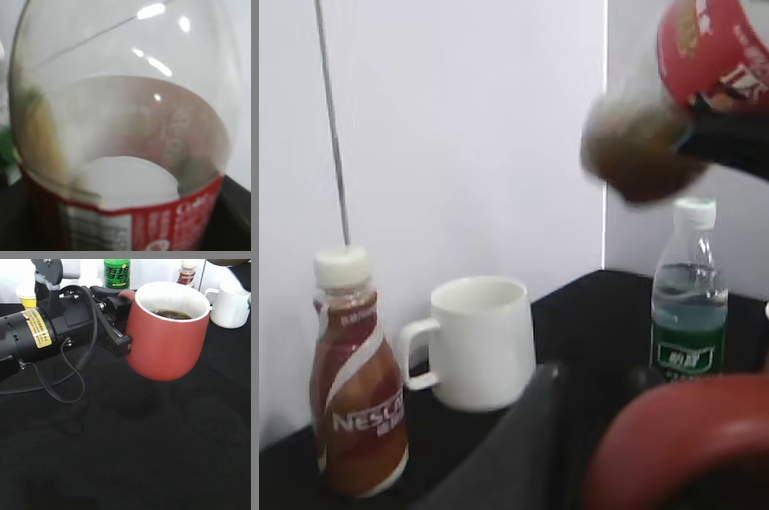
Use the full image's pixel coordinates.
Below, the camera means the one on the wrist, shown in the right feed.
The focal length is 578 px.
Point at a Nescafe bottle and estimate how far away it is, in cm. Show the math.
Position in the image: (356, 377)
Opposite edges: (342, 249), (366, 496)
Apparent span = √((366 − 342)² + (496 − 249)²) = 248 px
True span ≈ 16.1 cm
Distance from the camera = focal length × true span ÷ apparent span = 578 × 16.1 ÷ 248 = 37.5 cm
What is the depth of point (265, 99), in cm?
40.2
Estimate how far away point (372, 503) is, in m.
0.377
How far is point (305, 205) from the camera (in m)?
0.439
